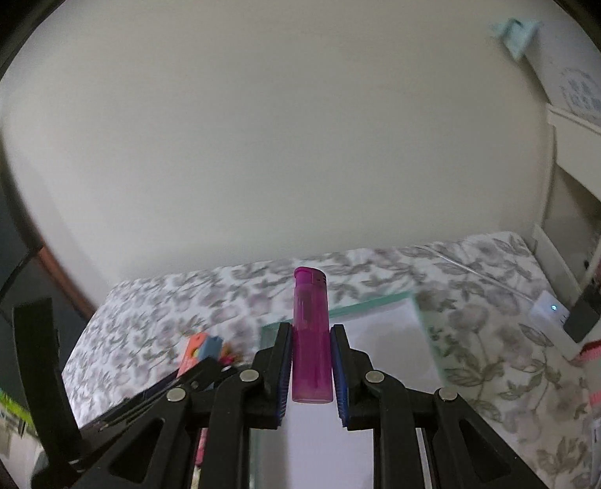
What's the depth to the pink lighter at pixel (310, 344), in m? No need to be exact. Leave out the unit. 0.11
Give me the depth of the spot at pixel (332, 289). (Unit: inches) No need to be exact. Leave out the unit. 16
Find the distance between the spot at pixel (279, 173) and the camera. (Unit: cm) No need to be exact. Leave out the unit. 44
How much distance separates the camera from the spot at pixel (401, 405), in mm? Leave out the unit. 57
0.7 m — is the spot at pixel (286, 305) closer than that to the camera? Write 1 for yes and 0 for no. 1
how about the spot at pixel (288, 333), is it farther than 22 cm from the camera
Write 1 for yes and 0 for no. 0
